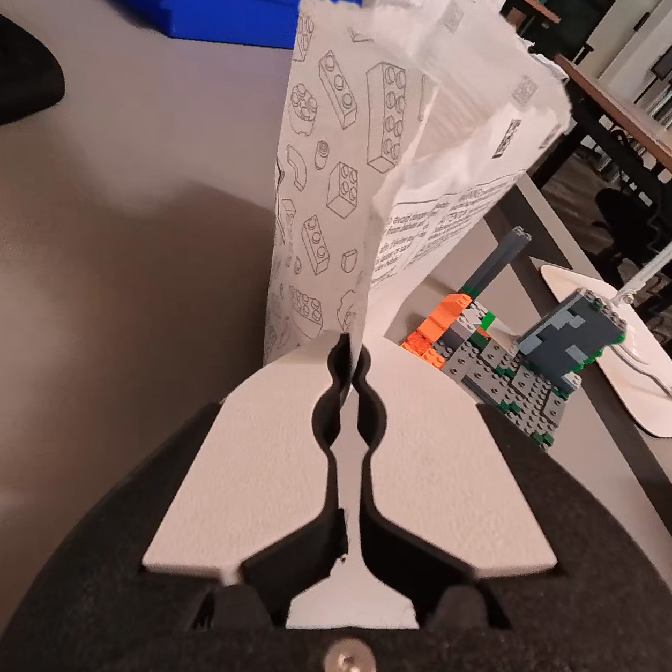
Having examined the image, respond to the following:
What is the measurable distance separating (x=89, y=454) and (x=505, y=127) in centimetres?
19.3

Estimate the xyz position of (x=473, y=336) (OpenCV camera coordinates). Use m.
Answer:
(0.112, 0.002, 0.345)

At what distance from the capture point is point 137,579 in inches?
2.41

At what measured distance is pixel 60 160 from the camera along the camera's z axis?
11.07 inches

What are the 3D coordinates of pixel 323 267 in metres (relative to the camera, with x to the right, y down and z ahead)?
(-0.004, -0.024, 0.160)

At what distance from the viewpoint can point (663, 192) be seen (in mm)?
1567

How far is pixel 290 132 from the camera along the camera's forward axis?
0.563 feet

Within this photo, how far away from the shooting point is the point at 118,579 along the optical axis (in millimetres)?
61

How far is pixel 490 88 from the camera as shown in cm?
12.9

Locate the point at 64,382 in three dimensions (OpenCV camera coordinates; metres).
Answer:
(-0.119, 0.022, 0.194)

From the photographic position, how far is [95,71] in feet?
1.18

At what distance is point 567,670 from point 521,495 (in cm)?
2.9

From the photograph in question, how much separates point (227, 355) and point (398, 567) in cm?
18.7

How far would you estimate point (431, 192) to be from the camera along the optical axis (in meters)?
0.13

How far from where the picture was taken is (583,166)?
177.95 inches
